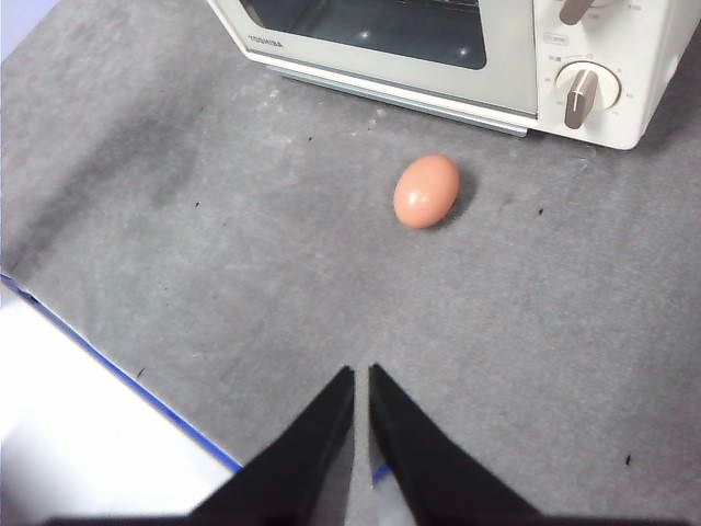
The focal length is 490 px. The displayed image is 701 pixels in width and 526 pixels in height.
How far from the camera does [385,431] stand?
0.088m

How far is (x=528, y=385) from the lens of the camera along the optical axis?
30.4 cm

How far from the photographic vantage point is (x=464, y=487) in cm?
7.1

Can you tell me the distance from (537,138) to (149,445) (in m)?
0.373

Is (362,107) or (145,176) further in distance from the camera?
(145,176)

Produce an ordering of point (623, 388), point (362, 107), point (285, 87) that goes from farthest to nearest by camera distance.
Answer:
point (285, 87) > point (362, 107) > point (623, 388)

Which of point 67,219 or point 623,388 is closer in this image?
point 623,388

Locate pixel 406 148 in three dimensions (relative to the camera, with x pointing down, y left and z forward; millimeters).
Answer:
(-95, -40, 415)

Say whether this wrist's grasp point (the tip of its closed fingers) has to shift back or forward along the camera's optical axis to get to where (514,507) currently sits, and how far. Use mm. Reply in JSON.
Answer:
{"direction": "back", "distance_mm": 57}

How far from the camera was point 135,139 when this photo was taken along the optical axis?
0.538 metres

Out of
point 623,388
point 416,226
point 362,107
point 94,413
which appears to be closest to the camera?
point 623,388

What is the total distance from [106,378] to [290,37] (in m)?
0.326

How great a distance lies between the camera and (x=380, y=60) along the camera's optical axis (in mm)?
383

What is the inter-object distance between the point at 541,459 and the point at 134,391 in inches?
12.07

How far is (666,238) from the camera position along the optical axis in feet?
1.028

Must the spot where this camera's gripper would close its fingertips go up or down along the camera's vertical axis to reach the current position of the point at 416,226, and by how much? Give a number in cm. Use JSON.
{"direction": "up", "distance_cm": 5.5}

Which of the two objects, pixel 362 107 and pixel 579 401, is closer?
pixel 579 401

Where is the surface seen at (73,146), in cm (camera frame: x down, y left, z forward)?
(-13.2, 32.7, 56.9)

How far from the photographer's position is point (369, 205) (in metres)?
0.402

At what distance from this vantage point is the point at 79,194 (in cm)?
52.8

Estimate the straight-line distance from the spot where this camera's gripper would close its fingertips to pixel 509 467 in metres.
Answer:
0.208

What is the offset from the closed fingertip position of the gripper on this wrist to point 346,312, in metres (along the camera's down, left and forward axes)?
(0.009, 0.010, 0.243)

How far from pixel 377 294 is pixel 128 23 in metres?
0.542

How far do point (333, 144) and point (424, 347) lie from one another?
20.8cm

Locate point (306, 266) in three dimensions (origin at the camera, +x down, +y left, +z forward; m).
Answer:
(0.004, 0.043, 0.396)

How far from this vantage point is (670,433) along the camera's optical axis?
0.886ft

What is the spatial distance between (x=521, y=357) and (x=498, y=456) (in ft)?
0.201
